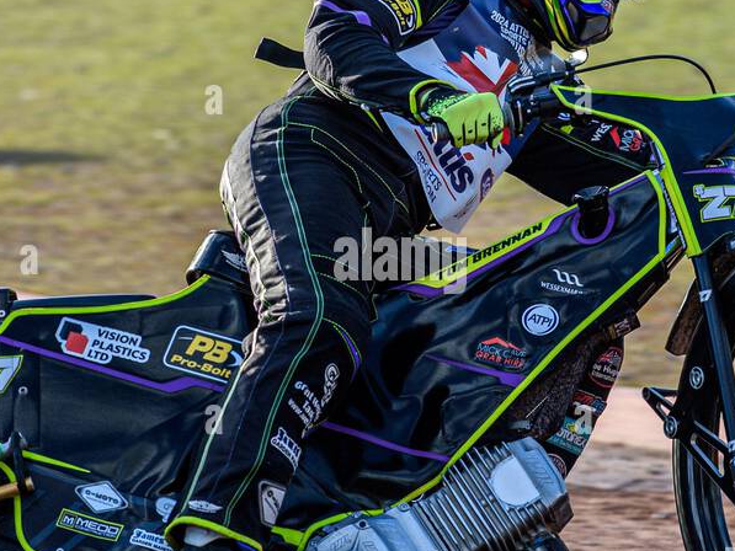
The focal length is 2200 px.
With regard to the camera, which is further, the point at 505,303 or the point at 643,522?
the point at 643,522

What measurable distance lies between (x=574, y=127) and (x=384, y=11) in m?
0.70

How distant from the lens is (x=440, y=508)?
482 centimetres

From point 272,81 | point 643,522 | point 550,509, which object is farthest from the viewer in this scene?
point 272,81

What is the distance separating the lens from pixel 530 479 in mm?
4819

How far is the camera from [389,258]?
504cm

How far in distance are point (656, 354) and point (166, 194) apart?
3.10 m

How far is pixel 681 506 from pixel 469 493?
0.70 metres

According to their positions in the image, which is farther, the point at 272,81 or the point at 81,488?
the point at 272,81

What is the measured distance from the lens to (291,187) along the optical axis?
16.1ft

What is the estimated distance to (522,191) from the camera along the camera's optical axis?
10570mm

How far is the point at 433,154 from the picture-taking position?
16.5 feet

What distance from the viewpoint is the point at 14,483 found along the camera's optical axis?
4899 millimetres

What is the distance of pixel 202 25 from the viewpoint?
545 inches

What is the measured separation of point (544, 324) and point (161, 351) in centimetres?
87

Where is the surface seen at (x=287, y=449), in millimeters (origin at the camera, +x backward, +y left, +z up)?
(-4743, 172, -375)

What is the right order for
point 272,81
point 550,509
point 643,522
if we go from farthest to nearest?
point 272,81
point 643,522
point 550,509

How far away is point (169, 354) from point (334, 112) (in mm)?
665

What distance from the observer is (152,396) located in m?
4.97

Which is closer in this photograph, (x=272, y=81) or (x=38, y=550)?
(x=38, y=550)

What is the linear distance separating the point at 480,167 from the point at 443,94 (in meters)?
0.49

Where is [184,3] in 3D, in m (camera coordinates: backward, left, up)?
(-14.49, 1.20, 1.79)

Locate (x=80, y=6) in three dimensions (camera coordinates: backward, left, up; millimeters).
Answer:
(-14551, 1886, 1768)
